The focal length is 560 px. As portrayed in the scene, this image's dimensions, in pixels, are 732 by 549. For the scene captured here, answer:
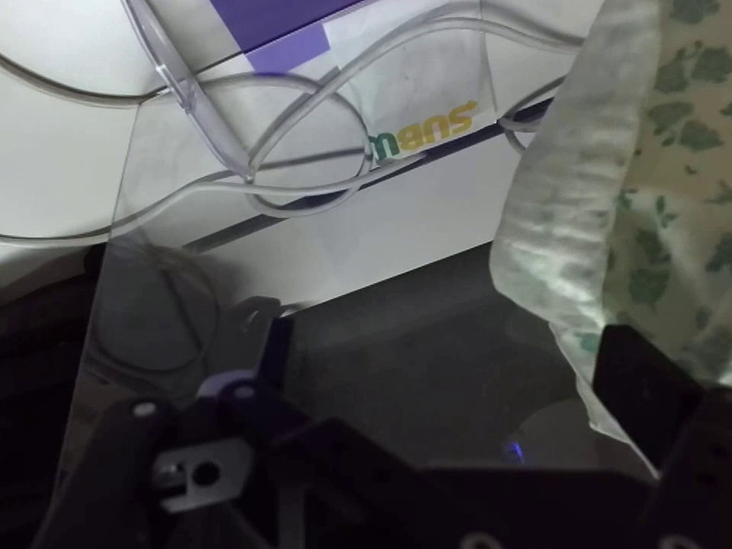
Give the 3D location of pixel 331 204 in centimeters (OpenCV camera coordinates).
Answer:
(-3.7, -7.3, 58.7)

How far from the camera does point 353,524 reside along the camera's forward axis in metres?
0.081

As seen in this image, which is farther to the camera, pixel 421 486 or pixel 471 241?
pixel 471 241

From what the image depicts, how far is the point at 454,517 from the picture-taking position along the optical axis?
74 mm

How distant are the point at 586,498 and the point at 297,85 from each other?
1.457ft

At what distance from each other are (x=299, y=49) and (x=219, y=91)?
3.00 inches

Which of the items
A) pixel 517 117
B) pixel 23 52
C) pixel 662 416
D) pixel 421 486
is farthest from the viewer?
pixel 517 117

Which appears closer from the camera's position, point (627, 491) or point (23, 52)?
point (627, 491)

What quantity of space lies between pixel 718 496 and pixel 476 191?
552 mm

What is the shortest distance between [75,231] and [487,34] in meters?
0.429

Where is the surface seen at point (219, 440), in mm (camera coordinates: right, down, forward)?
(-29, 33, 111)

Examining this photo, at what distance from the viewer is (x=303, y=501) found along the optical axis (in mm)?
97

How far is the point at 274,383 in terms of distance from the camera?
0.126 m

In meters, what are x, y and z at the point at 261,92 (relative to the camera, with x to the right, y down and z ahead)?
(-0.090, -0.156, 0.476)

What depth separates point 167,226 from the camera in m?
0.564

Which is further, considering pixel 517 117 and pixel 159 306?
pixel 159 306

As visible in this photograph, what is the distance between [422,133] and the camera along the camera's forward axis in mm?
531

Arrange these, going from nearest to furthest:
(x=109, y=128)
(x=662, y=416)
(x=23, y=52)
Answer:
(x=662, y=416), (x=23, y=52), (x=109, y=128)

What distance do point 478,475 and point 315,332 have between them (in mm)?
641

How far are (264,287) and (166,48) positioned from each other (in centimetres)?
31.4

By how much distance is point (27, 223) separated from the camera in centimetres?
53.0

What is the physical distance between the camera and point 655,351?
0.141 meters

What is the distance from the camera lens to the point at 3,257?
55.4 cm
